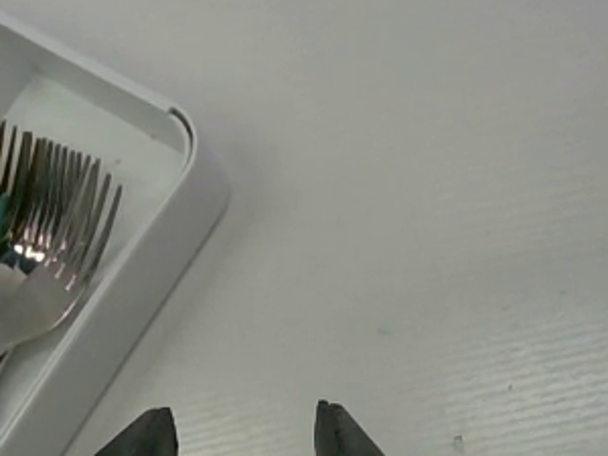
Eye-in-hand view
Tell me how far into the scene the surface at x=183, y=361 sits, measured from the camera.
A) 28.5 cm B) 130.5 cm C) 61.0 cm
A
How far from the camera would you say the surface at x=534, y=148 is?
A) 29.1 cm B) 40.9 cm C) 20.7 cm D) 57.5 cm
A
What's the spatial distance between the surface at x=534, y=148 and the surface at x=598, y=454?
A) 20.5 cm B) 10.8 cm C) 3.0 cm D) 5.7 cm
B
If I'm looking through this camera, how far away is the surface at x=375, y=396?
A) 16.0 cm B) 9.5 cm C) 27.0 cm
C
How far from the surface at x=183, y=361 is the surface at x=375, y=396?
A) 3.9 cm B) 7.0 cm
B
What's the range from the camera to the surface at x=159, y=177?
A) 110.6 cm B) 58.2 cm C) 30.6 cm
C
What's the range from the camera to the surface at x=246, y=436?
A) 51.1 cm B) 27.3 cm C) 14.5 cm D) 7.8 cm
B
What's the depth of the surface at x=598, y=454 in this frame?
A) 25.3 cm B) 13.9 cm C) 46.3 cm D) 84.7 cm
A
